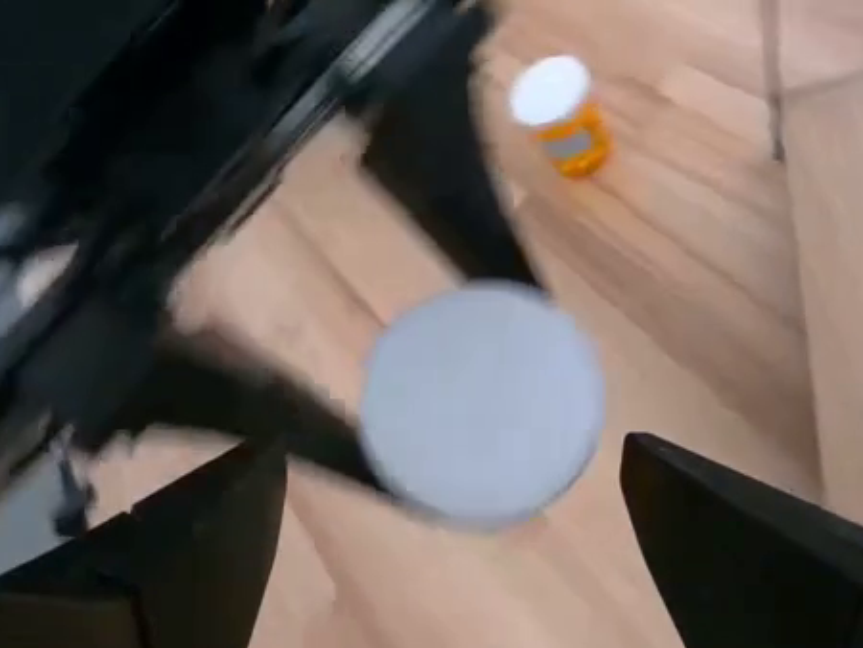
If a sonar at the camera pinged, whose echo would come back first, the orange medicine bottle at pixel <553, 108> or the white cap at pixel <480, 405>?
A) the white cap
B) the orange medicine bottle
Answer: A) the white cap
Assuming they are the same real size, which would fill more of this camera's frame, the white cap at pixel <480, 405> or the orange medicine bottle at pixel <553, 108>?
A) the orange medicine bottle
B) the white cap
Answer: B) the white cap
Sweeping your gaze down the frame from its upper edge, which would you notice first, the orange medicine bottle at pixel <553, 108> or the white cap at pixel <480, 405>?
A) the orange medicine bottle
B) the white cap
Answer: A) the orange medicine bottle
